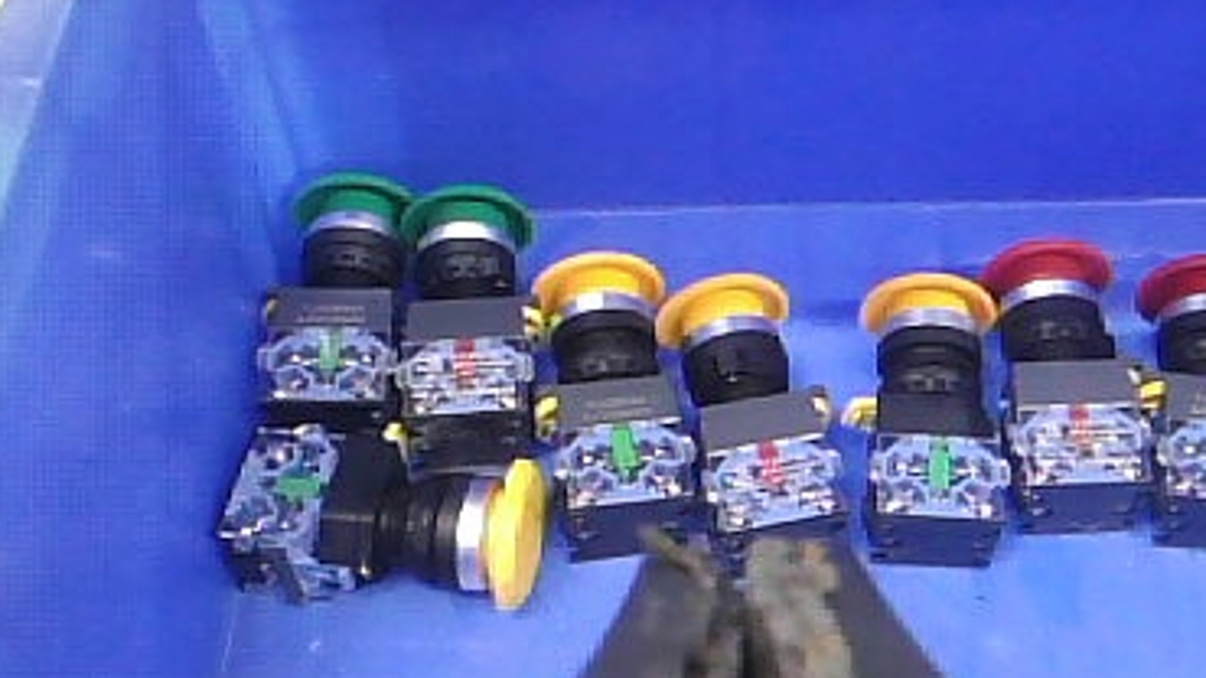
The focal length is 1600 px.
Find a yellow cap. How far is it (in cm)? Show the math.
Pixel: (725, 294)
Edge pixels: (660, 320), (783, 290)
Apparent span = √((783 - 660)² + (320 - 290)²) = 127 px
True span ≈ 3.5 cm
Distance = focal length · true span / apparent span = 1600 · 3.5 / 127 = 44.1 cm
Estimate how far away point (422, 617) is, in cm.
40.7
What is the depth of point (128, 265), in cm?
34.7
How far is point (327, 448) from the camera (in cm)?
40.7
